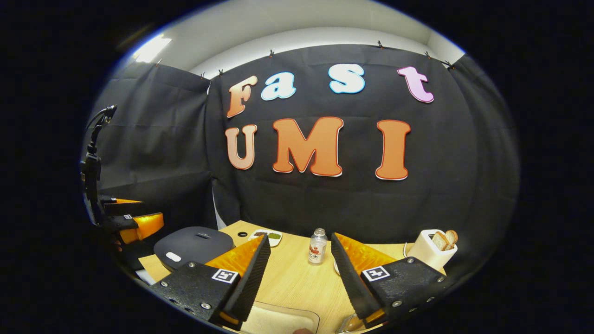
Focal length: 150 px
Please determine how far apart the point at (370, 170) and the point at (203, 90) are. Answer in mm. about 1599 mm
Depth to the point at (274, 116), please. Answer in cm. about 78 cm
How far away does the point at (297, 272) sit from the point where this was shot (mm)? about 434 mm
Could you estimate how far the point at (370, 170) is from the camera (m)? about 0.62 m
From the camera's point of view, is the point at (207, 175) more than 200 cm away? no
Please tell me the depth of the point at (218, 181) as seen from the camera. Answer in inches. about 43 in
